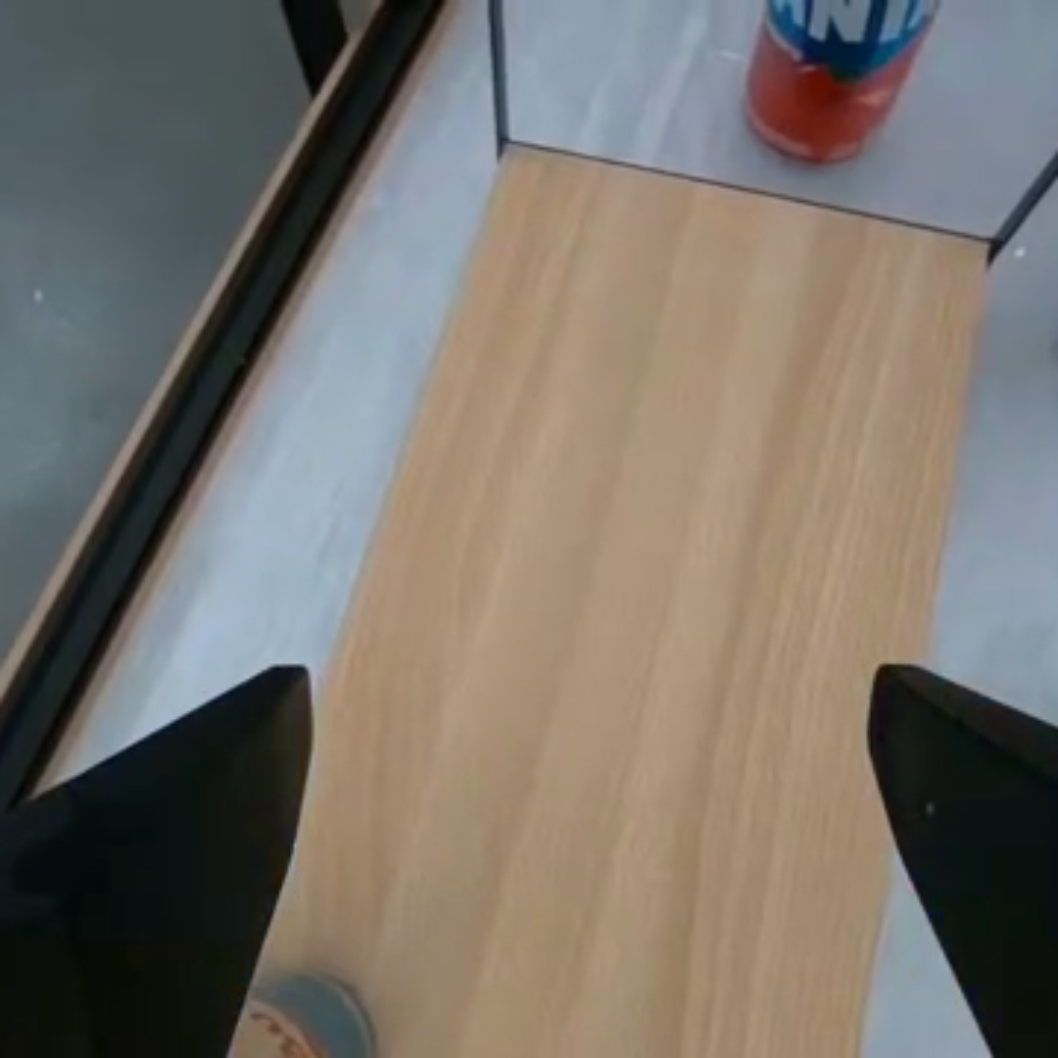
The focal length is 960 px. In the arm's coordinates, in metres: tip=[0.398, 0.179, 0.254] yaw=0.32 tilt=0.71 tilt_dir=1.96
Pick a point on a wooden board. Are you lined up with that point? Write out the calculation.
Wooden board: at (592, 850)
Where the gripper would land if it went straight down: (564, 828)
Offset right in the picture ≈ 0.008 m
Offset up in the picture ≈ -0.007 m
Picture right, in the arm's axes = (cos(yaw), sin(yaw)) = (cos(0.32), sin(0.32)) = (0.949, 0.315)
Picture up, in the arm's axes = (-sin(yaw), cos(yaw)) = (-0.315, 0.949)
Move = offset right × picture right + offset up × picture up = 0.008 × (0.949, 0.315) + (-0.007) × (-0.315, 0.949) = (0.010, -0.004) m
Goal = tip + move = (0.398, 0.179) + (0.010, -0.004) = (0.408, 0.175) m
Distance to move = √(0.010² + (-0.004)²) = 0.011 m
Lined up (within 0.02 m)? 0.011 < 0.02, so yes
